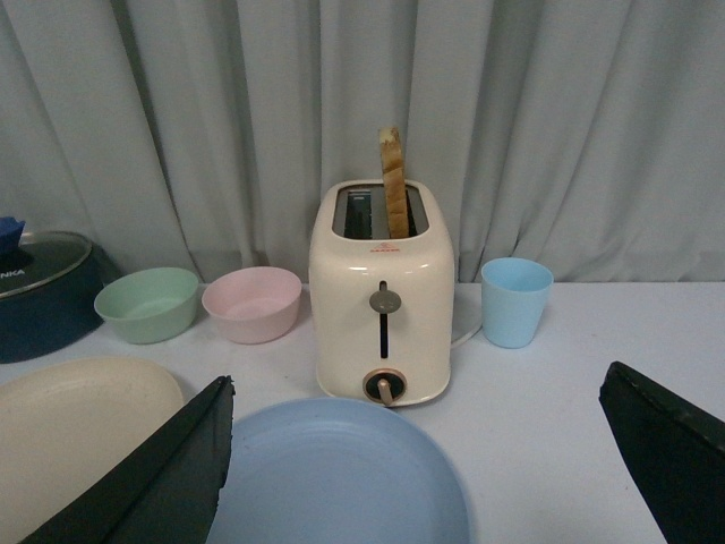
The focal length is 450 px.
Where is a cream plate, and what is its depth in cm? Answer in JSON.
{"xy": [74, 416], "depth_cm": 43.2}
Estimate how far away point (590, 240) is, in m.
0.574
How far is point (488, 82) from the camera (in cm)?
48.3
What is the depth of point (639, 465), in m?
0.086
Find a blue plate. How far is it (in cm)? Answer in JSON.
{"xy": [335, 470], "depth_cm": 37.1}
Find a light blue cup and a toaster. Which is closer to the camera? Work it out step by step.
Light blue cup: at (510, 317), depth ≈ 48.0 cm
Toaster: at (381, 289), depth ≈ 35.4 cm
Comparison: 35.4 < 48.0
Answer: toaster
